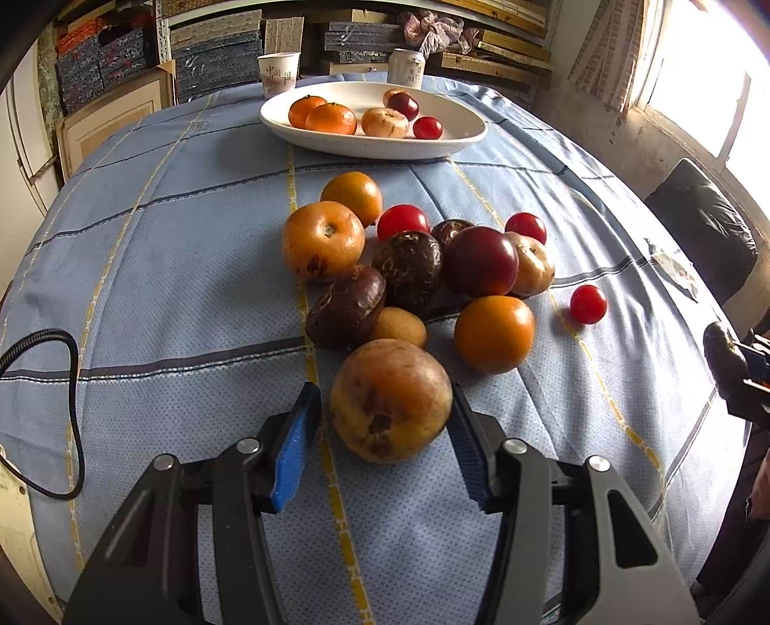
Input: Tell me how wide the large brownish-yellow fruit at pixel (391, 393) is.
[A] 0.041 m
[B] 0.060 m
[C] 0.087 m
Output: A
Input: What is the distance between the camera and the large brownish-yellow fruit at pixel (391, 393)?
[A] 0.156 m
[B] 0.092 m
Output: B
